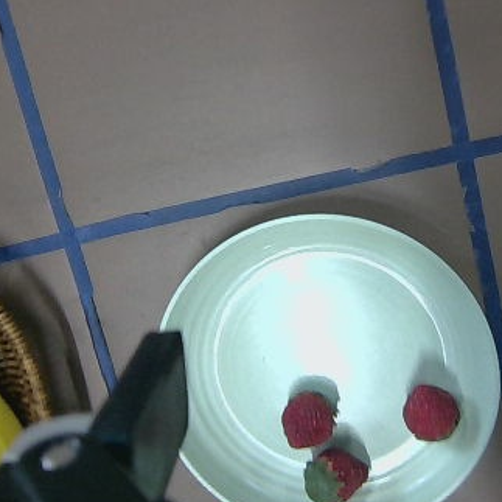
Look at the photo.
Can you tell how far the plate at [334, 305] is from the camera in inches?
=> about 16.6 inches
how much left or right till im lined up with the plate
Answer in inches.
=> 1.0 inches left
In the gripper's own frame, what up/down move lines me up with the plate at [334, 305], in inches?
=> 3.6 inches down
